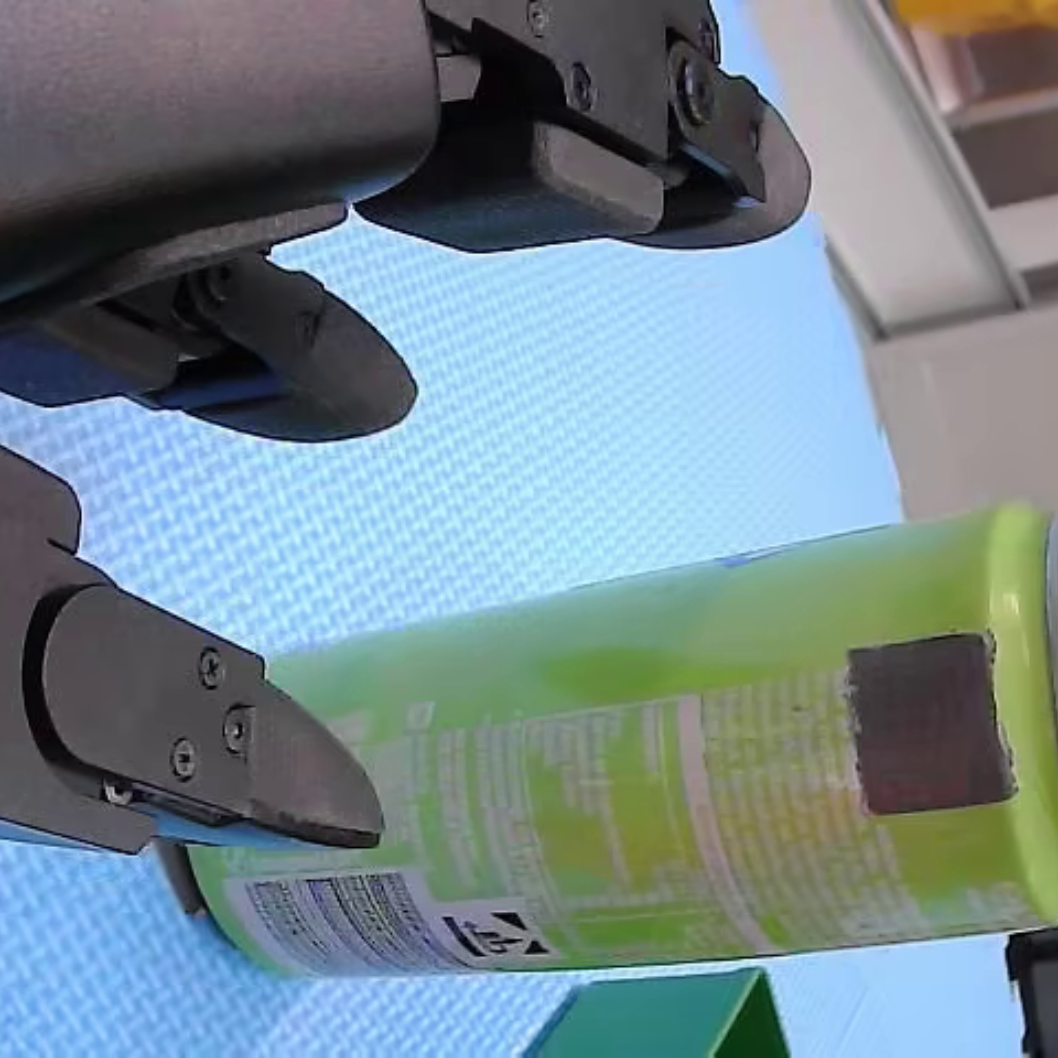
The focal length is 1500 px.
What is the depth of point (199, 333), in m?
0.145
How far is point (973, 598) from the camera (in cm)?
16.6
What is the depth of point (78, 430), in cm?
22.1
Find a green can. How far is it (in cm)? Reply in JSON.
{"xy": [702, 761], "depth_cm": 17.8}
